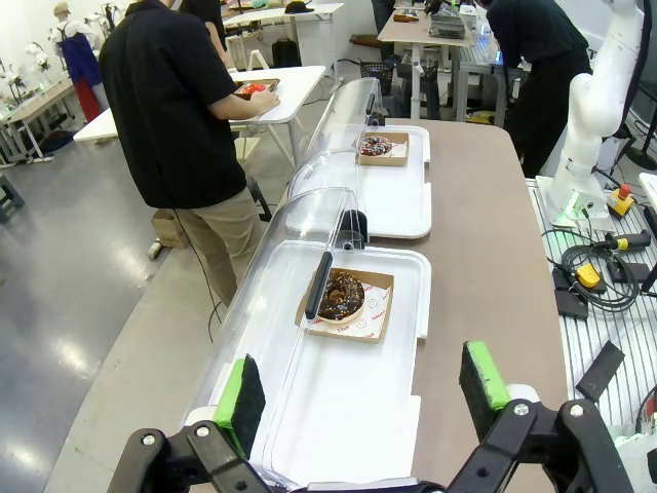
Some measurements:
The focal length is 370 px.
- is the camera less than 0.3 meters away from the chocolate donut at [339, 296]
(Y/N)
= N
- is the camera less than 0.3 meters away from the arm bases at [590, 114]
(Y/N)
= N
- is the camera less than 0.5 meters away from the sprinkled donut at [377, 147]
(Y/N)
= N
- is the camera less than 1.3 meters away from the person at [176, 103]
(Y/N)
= Y
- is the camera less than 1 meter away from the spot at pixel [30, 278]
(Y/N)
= N
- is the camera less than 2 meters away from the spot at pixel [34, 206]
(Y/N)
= N
